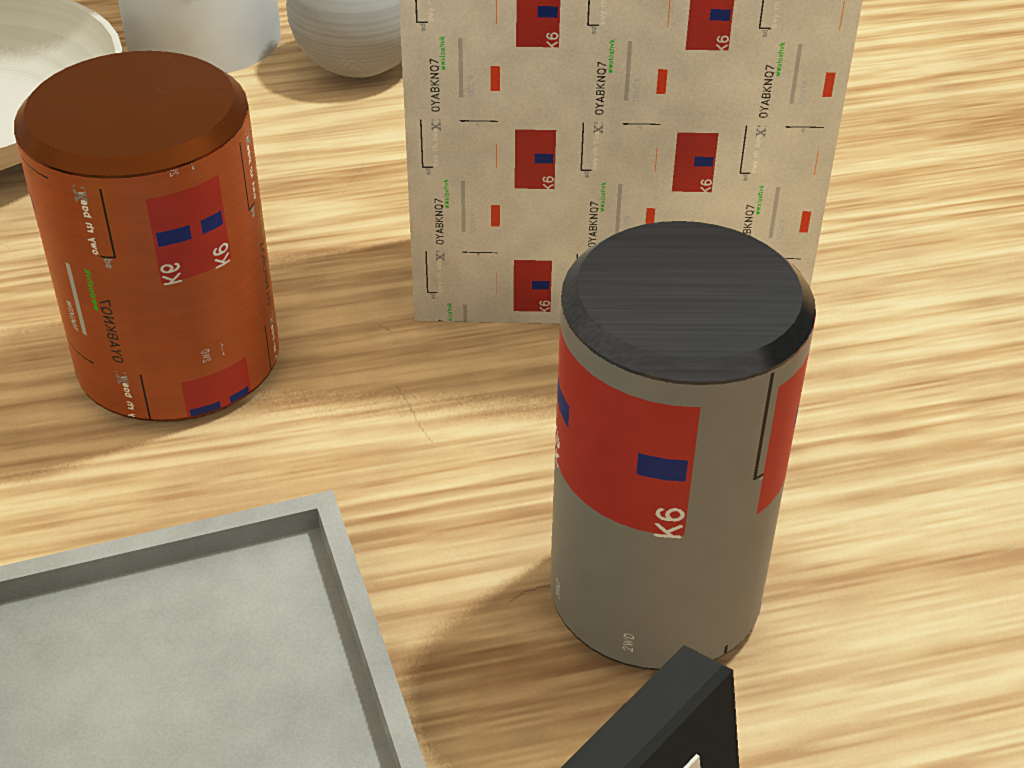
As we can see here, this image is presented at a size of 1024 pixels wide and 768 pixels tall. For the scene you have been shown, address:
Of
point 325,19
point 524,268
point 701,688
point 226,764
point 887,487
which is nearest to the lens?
point 701,688

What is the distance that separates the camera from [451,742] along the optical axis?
41.2 cm

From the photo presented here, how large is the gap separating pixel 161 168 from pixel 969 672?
28.8 cm

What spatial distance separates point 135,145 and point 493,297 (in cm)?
15.4

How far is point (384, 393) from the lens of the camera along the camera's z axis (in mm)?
523

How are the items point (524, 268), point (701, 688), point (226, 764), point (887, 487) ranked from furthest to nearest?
point (524, 268)
point (887, 487)
point (226, 764)
point (701, 688)

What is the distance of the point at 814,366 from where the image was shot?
0.54 meters

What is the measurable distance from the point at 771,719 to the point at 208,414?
222 millimetres

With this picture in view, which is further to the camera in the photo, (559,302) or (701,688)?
(559,302)

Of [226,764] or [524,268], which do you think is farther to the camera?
[524,268]

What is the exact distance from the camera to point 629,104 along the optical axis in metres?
0.49

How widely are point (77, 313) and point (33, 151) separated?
2.41 inches

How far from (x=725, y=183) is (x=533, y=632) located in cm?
17.5

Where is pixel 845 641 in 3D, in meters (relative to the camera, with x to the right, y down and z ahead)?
(0.102, 0.079, 0.440)

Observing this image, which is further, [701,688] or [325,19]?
[325,19]

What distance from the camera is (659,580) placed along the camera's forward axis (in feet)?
1.31

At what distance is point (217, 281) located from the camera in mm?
477

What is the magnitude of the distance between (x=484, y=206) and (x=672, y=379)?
184 mm

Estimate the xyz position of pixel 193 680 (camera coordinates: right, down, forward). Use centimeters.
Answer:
(-9.4, 8.7, 42.4)

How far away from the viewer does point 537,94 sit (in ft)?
1.60

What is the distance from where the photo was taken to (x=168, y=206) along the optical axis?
449mm

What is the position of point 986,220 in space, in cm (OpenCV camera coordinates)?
(20.0, -6.9, 60.7)

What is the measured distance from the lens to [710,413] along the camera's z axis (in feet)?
1.17
